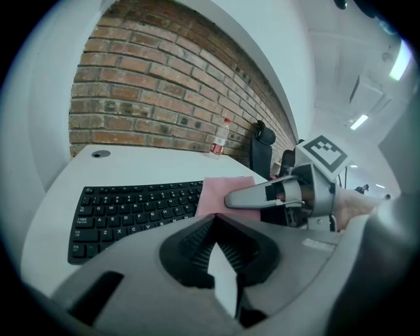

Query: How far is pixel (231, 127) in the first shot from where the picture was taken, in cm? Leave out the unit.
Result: 64.9
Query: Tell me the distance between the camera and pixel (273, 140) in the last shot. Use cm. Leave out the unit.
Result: 84.6
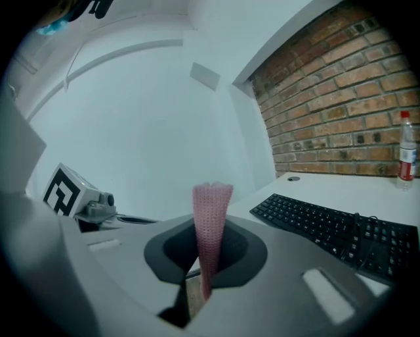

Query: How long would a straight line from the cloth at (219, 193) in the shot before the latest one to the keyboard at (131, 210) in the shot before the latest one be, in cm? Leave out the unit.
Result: 14.1
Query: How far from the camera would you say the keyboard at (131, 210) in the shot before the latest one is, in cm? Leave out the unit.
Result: 11.6
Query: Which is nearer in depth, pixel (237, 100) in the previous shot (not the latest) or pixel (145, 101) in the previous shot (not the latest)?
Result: pixel (145, 101) in the previous shot (not the latest)
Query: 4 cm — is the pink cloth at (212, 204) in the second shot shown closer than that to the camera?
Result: no
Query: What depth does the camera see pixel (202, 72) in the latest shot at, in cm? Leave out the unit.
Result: 55.6
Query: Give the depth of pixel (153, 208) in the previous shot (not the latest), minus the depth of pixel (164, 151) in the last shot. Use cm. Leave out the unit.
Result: -44.0
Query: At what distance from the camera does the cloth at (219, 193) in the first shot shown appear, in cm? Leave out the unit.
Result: 16.1
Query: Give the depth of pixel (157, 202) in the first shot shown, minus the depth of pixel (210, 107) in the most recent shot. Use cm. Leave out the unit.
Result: -51.2
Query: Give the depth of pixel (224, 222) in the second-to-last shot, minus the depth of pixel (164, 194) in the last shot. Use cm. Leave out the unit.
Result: -48.2
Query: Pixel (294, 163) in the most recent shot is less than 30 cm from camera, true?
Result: no
